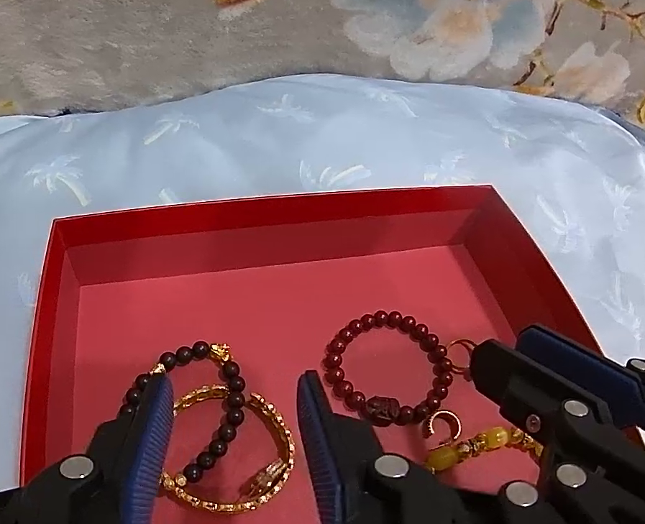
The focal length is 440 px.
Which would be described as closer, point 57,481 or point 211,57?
point 57,481

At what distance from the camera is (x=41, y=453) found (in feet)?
0.40

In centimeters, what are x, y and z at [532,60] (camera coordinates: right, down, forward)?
(23.0, -20.5, 39.4)

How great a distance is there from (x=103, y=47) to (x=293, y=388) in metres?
0.29

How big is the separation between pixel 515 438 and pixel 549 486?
0.13 metres

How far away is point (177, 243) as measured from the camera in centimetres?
20.8

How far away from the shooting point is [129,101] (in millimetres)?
344

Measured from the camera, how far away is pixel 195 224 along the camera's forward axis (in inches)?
8.01

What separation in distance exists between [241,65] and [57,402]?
0.991 feet

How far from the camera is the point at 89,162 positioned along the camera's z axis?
0.842 ft

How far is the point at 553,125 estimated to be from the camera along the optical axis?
36.3 centimetres

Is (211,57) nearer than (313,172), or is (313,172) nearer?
(313,172)

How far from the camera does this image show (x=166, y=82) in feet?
1.11

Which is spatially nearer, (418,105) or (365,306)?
(365,306)

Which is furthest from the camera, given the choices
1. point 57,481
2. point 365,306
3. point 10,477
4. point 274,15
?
point 274,15

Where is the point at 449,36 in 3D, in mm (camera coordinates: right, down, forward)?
(125, -203, 358)

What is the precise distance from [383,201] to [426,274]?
5.4 centimetres

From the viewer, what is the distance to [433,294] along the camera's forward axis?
0.25m

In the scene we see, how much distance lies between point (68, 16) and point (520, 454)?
402mm

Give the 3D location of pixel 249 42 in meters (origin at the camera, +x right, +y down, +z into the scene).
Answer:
(-0.053, -0.180, 0.327)

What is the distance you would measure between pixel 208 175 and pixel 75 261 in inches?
3.97

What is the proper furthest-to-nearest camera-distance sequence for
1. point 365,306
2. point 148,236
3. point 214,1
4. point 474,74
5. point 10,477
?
point 474,74
point 214,1
point 365,306
point 148,236
point 10,477

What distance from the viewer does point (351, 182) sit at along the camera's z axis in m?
0.27
